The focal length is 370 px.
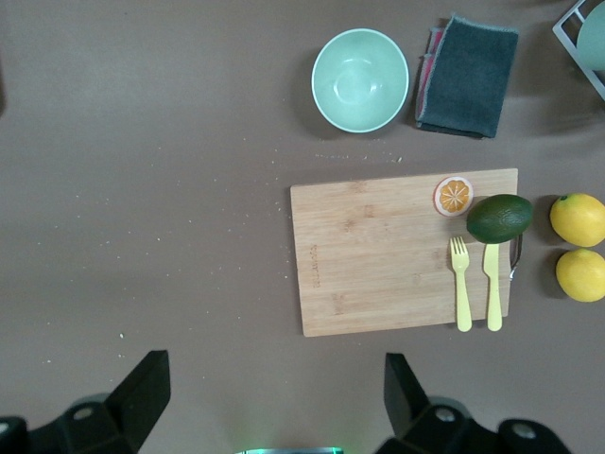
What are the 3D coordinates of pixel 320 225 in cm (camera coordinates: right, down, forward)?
(2.3, -0.4, 52.9)

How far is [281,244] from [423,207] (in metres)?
0.215

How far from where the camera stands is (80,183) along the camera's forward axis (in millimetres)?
512

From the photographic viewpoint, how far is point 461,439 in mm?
95

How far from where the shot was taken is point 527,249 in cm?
56.5

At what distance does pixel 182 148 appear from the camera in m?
0.506

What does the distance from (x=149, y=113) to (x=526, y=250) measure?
590 millimetres

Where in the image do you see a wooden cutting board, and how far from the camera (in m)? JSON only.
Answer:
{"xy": [378, 255], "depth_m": 0.544}

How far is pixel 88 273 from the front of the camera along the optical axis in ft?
1.791

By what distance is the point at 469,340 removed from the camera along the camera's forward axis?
1.974ft

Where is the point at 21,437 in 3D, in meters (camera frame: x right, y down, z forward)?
(-0.078, 0.057, 0.100)

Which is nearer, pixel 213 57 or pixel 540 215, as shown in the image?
pixel 213 57

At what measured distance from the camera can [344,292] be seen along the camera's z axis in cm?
55.6

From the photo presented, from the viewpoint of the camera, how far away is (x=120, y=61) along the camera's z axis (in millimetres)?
475

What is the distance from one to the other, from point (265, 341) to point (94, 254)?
0.955ft

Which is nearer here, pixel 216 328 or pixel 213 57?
pixel 213 57

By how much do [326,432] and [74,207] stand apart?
54.8 cm
